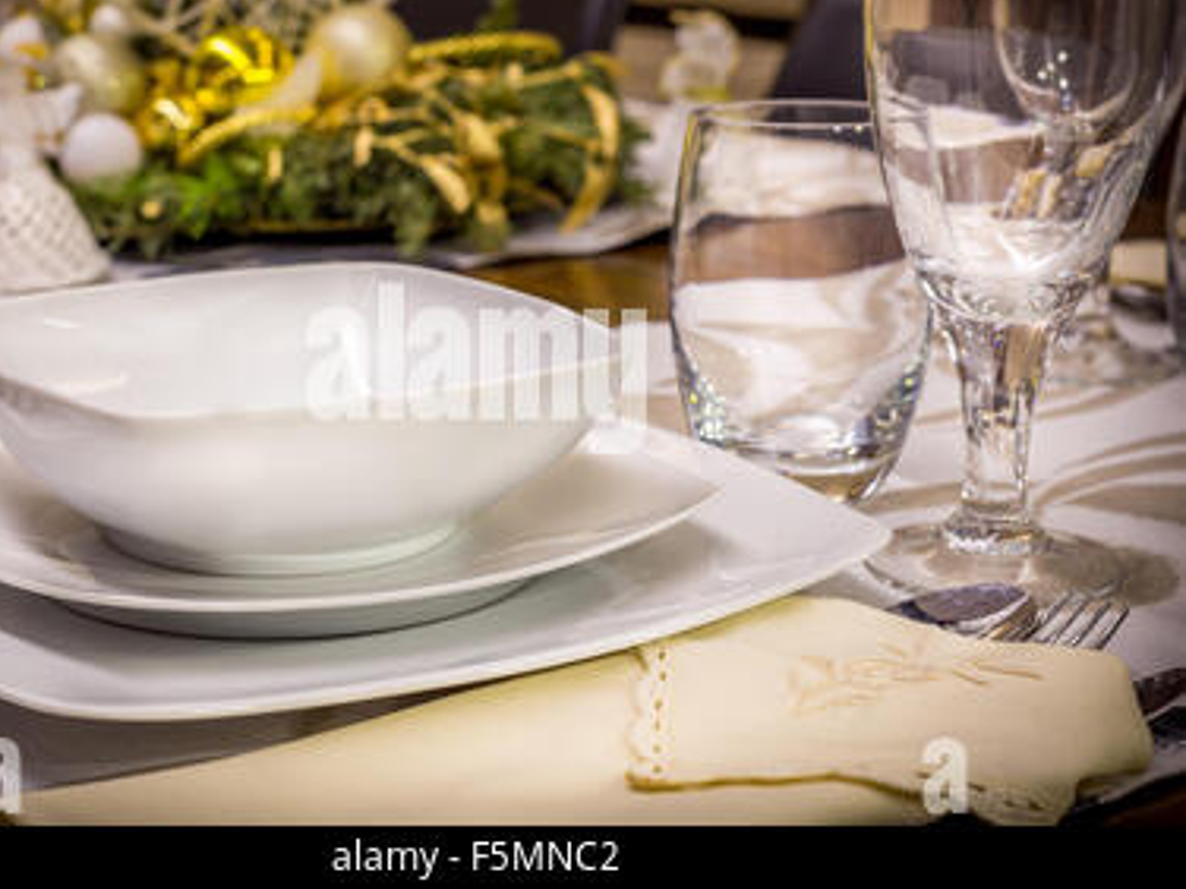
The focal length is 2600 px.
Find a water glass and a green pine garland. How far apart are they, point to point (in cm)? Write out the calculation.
Water glass: pixel (793, 294), depth: about 76.8 cm
Green pine garland: pixel (335, 171), depth: about 114.8 cm
Difference in the image plane: about 17.1 cm
Depth difference = 114.8 - 76.8 = 38.0 cm
Distance = sqrt(difference in the image plane^2 + depth difference^2) = sqrt(17.1^2 + 38.0^2) = 41.7 cm
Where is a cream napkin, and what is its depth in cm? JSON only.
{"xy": [704, 723], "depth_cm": 59.4}
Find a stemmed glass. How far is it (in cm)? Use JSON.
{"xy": [1010, 200], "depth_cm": 70.0}
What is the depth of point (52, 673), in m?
0.592
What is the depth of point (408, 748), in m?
0.585
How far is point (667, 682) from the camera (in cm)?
61.1
